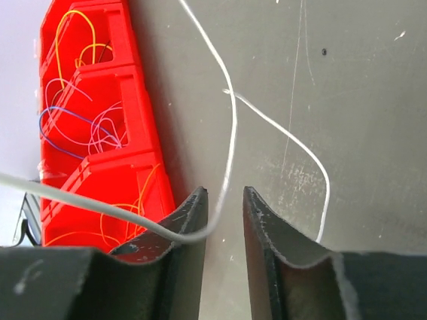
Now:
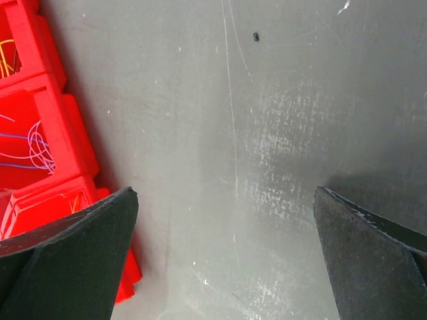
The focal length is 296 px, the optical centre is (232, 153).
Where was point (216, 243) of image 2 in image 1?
hidden
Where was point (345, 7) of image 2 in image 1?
[401, 36]
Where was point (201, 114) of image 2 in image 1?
[262, 108]
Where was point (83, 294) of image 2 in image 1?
on the gripper
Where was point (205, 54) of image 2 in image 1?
[276, 62]
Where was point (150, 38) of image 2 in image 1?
[228, 47]
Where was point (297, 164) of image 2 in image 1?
[342, 151]
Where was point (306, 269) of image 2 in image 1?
[336, 243]
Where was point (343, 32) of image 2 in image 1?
[396, 53]
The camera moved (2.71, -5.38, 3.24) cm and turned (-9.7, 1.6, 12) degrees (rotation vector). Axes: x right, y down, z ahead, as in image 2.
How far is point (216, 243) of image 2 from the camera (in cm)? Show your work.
Same point in image 1: hidden, so can't triangulate
Depth ≈ 21.0 cm
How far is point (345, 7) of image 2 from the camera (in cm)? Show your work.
Same point in image 1: (401, 36)
Lens distortion: small
With the camera's turn undone = (401, 36) rotated by (9.7, -1.6, -12) degrees = (370, -60)
Parallax in y = -60 - 7 = -67 px
Pixels from centre = -60 - 153 = -213 px
Depth = (focal length * move down - pixels from centre * move ahead) / parallax = (296 * (-5.38) - (-213) * 3.24) / (-67) = (-1592.48 - (-690.12)) / (-67) = -902.36 / (-67) = 13.5 cm
